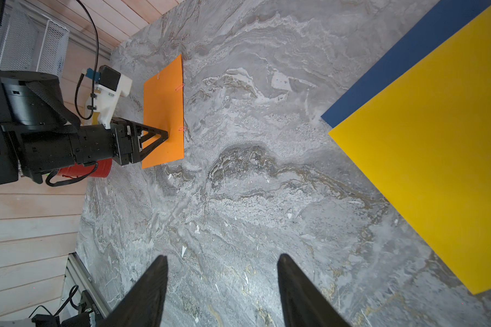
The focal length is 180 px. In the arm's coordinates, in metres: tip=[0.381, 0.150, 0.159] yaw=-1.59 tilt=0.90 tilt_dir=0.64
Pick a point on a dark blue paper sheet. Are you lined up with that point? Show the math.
Dark blue paper sheet: pixel (397, 62)
Spot straight below the gripper: (304, 231)
Error right in the picture ≈ 0.099 m
Error up in the picture ≈ 0.155 m
Picture right, in the arm's axes = (cos(yaw), sin(yaw)) = (cos(-1.59), sin(-1.59)) = (-0.019, -1.000)
Picture up, in the arm's axes = (-sin(yaw), cos(yaw)) = (1.000, -0.019)
Move = error right × picture right + error up × picture up = 0.099 × (-0.019, -1.000) + 0.155 × (1.000, -0.019) = (0.153, -0.102) m
Goal = tip + move = (0.381, 0.150) + (0.153, -0.102) = (0.534, 0.048) m
Length of the move = √(0.153² + (-0.102)²) = 0.184 m
Lined up (within 0.02 m)? 0.184 ≥ 0.02, so no
